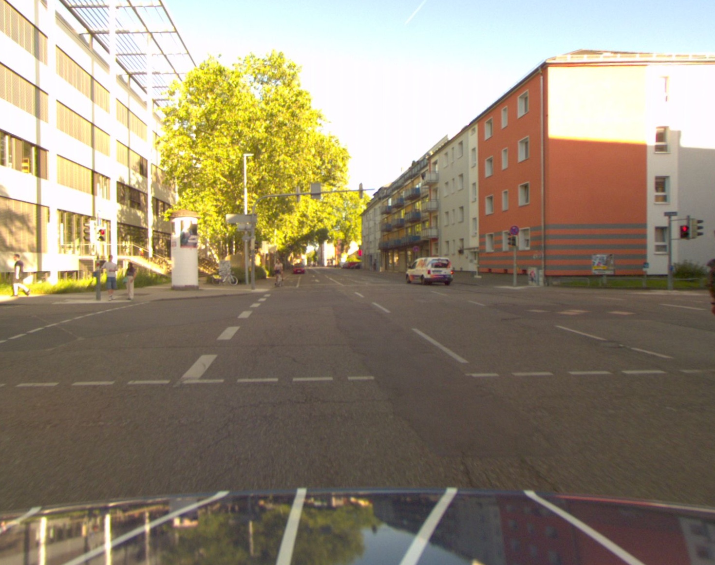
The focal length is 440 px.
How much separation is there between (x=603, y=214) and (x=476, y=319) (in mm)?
18048

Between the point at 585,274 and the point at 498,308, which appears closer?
the point at 498,308

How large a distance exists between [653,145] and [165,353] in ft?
92.7

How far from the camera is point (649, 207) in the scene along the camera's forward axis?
86.6 ft

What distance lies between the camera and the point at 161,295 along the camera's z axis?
19.5 m

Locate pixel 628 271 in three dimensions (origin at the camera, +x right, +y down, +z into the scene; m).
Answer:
(14.63, -0.66, 26.42)

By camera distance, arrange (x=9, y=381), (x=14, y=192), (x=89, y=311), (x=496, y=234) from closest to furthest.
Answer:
(x=9, y=381) → (x=89, y=311) → (x=14, y=192) → (x=496, y=234)

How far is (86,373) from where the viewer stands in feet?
20.4

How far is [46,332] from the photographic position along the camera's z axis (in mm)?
9184

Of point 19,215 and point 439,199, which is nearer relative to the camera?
point 19,215

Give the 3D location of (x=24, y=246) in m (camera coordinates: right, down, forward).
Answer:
(-20.02, -2.14, 24.21)

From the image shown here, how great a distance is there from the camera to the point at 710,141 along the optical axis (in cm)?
2661

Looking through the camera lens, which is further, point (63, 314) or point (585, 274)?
point (585, 274)

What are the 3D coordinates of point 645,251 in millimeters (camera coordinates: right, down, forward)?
(15527, -1784, 26473)

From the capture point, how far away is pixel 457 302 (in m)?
16.8

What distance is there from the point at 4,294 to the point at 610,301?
24.4 m

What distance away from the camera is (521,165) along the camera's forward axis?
28880mm

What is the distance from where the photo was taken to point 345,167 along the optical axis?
99.8 ft

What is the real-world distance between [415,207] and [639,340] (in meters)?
47.7

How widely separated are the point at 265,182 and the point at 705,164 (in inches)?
1012

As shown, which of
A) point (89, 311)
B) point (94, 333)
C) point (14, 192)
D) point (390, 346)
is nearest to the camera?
point (390, 346)

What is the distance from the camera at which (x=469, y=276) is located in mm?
38371

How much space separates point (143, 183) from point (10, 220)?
21.6 meters
